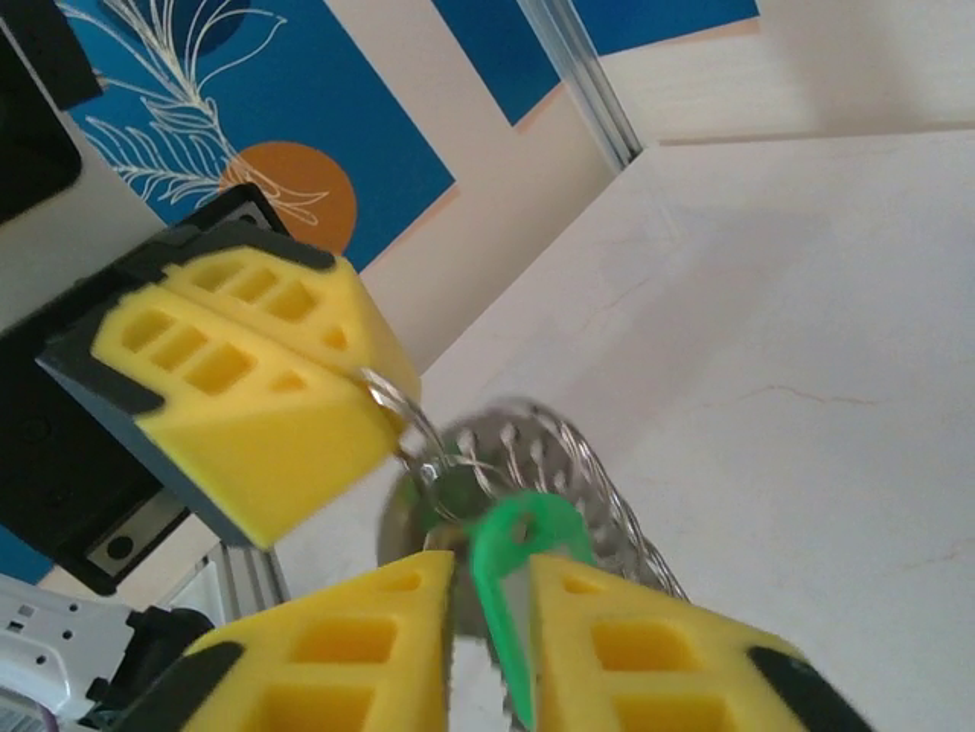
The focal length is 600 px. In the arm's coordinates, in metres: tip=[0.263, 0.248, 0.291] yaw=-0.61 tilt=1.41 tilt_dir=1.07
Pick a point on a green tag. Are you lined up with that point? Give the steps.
Green tag: at (526, 525)
Where the gripper would land if lowered vertically: (515, 600)
Gap right in the image ≈ 0.004 m
Gap up in the image ≈ 0.011 m
Image right, in the arm's axes = (cos(yaw), sin(yaw)) = (cos(-0.61), sin(-0.61)) = (0.820, -0.573)
Image up, in the arm's axes = (-sin(yaw), cos(yaw)) = (0.573, 0.820)
Move = gap right × image right + gap up × image up = 0.004 × (0.820, -0.573) + 0.011 × (0.573, 0.820) = (0.010, 0.007) m
New position = tip + move = (0.263, 0.248) + (0.010, 0.007) = (0.273, 0.255) m
Distance to move = √(0.010² + 0.007²) = 0.012 m
Lined up (within 0.02 m)? 0.012 < 0.02, so yes
